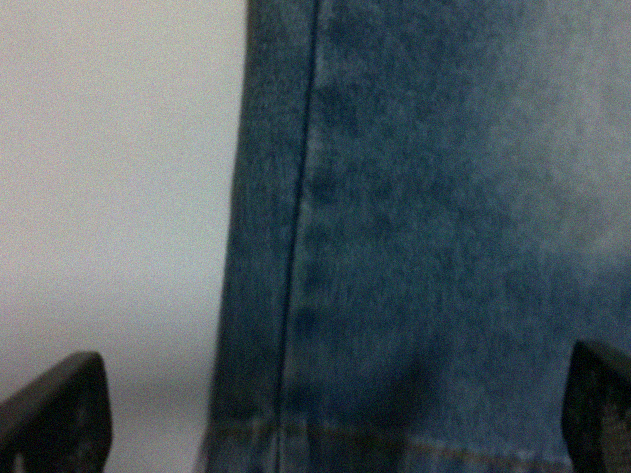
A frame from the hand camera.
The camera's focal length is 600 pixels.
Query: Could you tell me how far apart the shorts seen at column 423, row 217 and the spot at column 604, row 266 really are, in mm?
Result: 59 mm
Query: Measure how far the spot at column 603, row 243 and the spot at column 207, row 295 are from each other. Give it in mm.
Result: 105 mm
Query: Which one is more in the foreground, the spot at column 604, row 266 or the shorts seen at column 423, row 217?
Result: the shorts seen at column 423, row 217
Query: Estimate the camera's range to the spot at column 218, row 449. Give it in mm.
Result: 142 mm
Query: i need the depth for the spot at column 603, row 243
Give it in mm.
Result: 162 mm
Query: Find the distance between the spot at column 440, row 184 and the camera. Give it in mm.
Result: 142 mm
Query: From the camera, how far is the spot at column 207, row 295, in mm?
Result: 136 mm
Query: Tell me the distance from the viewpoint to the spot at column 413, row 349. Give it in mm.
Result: 150 mm
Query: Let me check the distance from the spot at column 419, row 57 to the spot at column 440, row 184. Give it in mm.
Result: 29 mm
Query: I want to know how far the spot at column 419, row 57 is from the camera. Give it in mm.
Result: 132 mm
